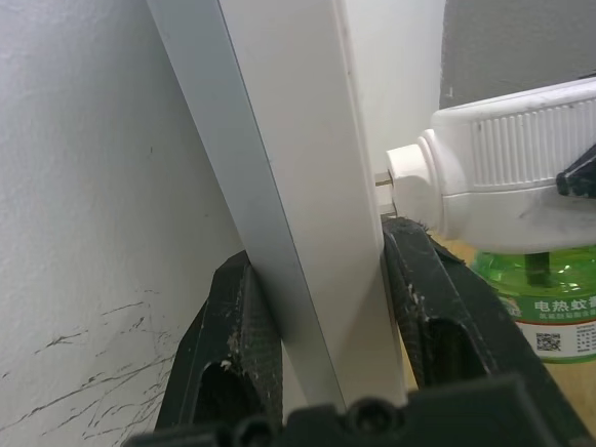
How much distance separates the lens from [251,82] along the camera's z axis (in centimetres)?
6.7

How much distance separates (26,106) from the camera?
10.3cm

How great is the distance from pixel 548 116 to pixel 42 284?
0.135 m

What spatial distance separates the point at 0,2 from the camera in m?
0.092

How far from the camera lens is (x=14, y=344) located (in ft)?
0.347

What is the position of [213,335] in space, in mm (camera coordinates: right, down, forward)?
(-14, 19, 68)

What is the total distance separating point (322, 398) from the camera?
98mm

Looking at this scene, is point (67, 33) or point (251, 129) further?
point (67, 33)

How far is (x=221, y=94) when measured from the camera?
6.8 centimetres

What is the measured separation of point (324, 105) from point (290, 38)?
0.039 feet

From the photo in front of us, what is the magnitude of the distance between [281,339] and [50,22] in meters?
0.101

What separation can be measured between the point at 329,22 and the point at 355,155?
0.022 metres

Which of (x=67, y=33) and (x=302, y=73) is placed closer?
(x=302, y=73)

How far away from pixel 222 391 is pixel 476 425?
0.125 ft

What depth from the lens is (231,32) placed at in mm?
63

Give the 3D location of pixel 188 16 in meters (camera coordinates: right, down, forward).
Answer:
(-0.017, -0.033, 0.064)

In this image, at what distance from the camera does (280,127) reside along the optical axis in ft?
0.229

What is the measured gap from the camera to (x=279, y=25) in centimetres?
6.4

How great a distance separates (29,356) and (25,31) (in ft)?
0.280

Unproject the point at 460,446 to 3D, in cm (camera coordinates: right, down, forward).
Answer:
(2.1, 2.9, 5.2)
